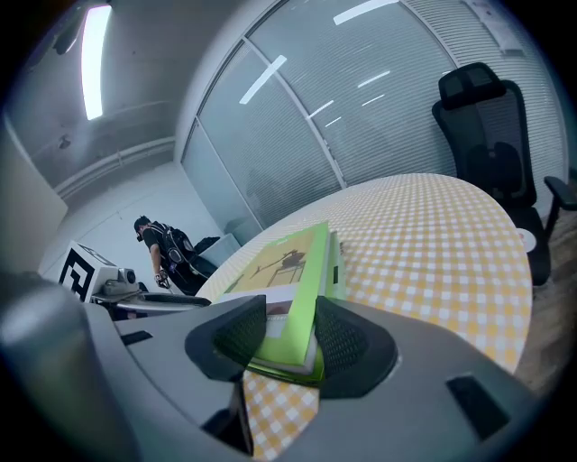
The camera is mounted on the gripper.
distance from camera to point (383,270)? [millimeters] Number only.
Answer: 164
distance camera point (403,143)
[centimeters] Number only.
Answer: 59.0
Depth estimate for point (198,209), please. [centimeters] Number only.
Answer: 215.2
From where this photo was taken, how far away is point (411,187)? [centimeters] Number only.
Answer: 31.9
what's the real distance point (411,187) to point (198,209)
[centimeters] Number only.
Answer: 271.0
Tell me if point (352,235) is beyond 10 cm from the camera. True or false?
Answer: True.
